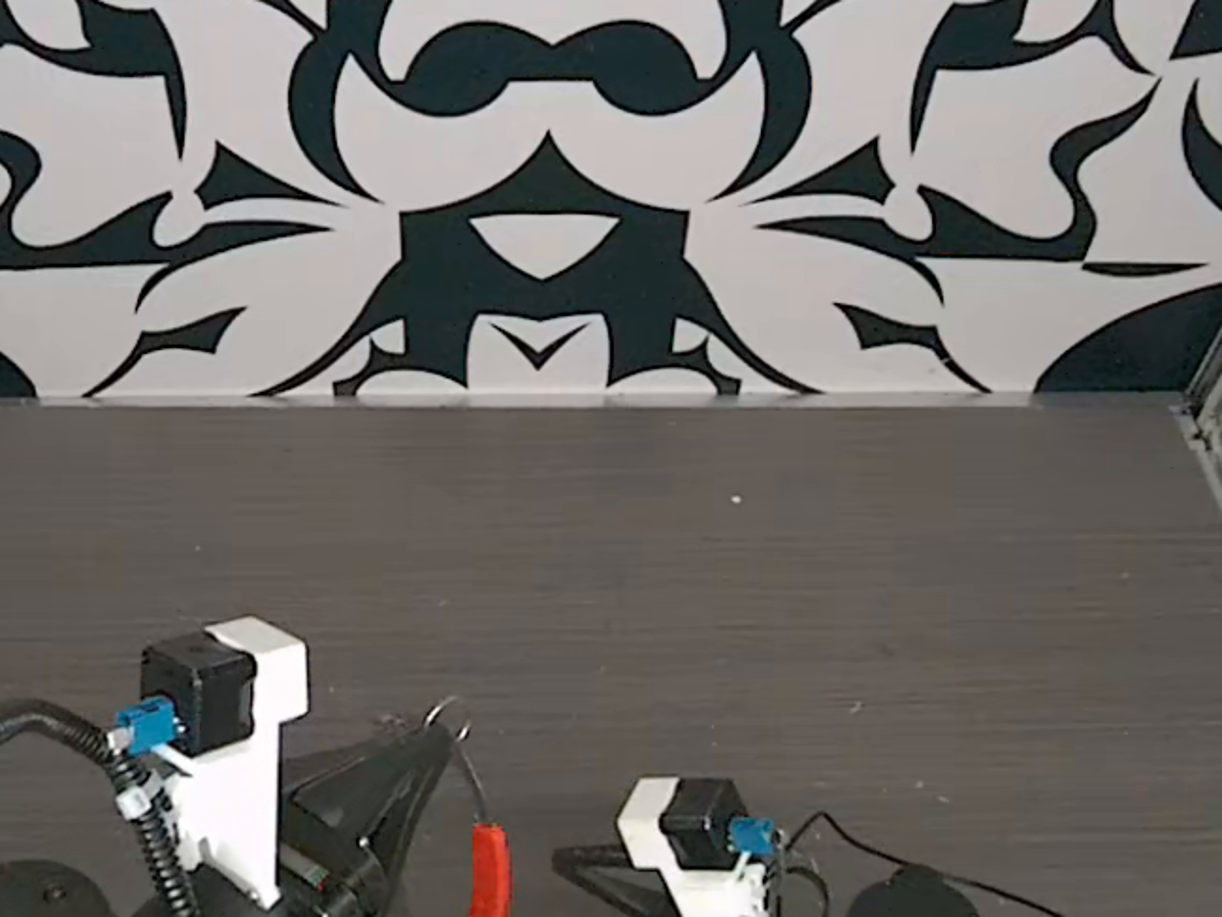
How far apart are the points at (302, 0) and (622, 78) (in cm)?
24.0
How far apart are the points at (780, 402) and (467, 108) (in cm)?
40.0
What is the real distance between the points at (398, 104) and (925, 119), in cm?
39.7
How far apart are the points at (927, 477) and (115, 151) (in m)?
0.722
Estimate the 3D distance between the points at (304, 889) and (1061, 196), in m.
0.929
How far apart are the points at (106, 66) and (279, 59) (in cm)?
12.7
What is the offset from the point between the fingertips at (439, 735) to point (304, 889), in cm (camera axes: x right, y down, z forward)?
-4.3, 4.0, -9.0
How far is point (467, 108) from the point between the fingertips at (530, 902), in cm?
61.9
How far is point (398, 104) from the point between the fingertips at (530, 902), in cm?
62.8
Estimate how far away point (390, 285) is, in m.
1.183
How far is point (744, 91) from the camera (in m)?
1.054
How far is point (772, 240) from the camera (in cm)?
116.6
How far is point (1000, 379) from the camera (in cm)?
127.3
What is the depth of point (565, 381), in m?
1.251
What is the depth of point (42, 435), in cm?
126.8
